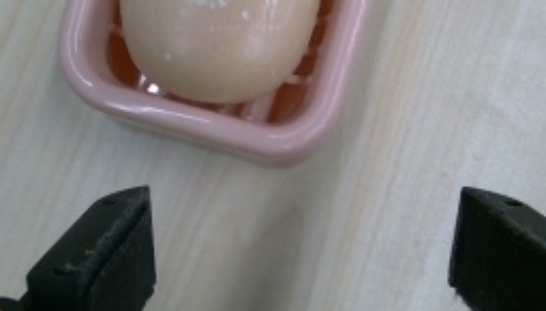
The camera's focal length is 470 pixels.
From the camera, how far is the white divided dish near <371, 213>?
Can't see any white divided dish.
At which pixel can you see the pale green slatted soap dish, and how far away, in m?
Pale green slatted soap dish not visible.
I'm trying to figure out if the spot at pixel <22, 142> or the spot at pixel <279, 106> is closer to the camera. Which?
The spot at pixel <279, 106>.
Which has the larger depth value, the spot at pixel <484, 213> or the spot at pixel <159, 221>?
The spot at pixel <159, 221>.
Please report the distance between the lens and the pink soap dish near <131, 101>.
Roughly 0.134 m.
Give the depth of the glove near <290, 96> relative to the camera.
No glove in view.
